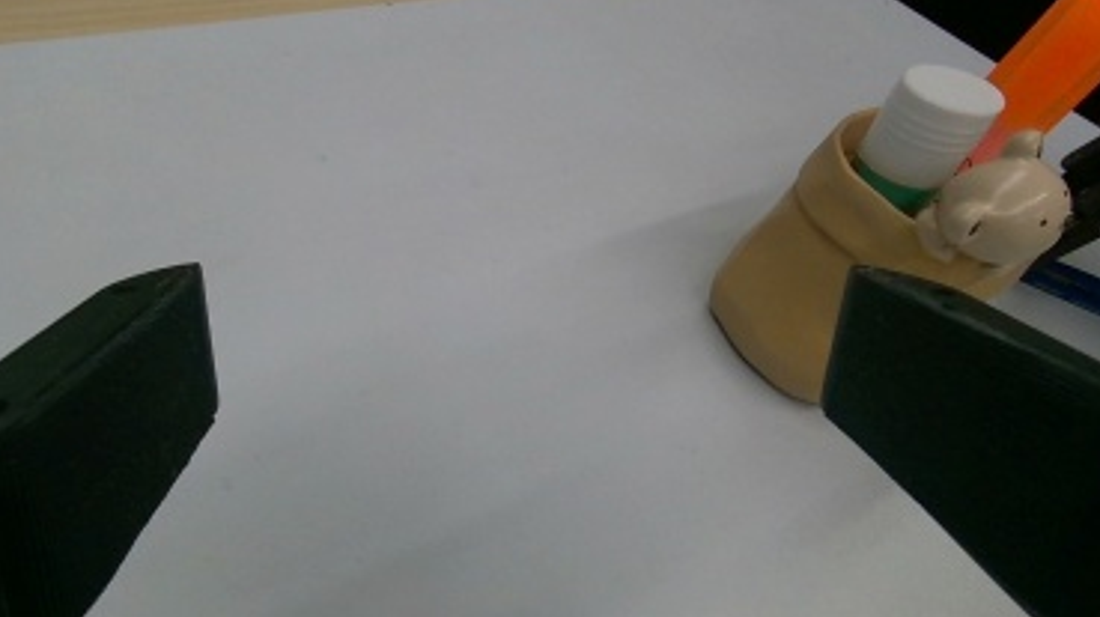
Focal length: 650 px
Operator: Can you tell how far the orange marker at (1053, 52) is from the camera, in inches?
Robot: 7.4 inches
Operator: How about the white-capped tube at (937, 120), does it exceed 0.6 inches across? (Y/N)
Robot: Y
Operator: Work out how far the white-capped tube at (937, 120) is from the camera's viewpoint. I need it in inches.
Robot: 6.7 inches
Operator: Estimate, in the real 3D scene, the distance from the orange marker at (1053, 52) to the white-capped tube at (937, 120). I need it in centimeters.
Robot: 5.5 centimeters
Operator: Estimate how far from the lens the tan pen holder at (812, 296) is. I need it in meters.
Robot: 0.205 meters
